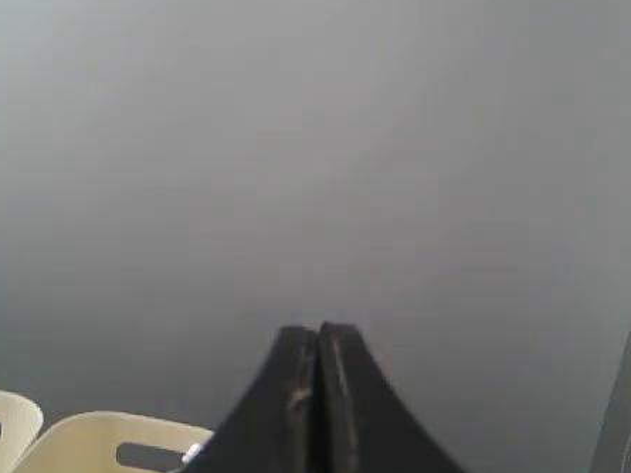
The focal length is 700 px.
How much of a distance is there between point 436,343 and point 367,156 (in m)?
0.31

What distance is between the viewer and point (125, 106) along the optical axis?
1.01 meters

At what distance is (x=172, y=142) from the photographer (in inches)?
40.16

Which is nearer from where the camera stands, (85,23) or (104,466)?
(104,466)

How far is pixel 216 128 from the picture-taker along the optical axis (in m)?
1.02

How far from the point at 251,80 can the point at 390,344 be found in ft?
1.49

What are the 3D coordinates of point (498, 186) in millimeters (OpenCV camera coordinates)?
(274, -75, 1041)

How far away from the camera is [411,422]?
8.6 cm

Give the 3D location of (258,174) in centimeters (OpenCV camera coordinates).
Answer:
(-8.4, -9.2, 103.2)

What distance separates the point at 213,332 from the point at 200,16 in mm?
472

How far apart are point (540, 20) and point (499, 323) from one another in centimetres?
45.6

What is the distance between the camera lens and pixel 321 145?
1.02 metres

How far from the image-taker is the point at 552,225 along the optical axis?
105.5 centimetres

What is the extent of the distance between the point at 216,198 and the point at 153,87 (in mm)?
186

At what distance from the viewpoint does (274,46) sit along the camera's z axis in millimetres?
988

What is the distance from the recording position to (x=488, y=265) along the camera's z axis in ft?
3.50

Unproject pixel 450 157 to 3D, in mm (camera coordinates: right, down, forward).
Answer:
(200, -117, 1030)

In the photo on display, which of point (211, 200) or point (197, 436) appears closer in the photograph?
point (197, 436)

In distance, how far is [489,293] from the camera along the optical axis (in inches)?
42.32

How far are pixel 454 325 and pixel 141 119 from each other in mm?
563
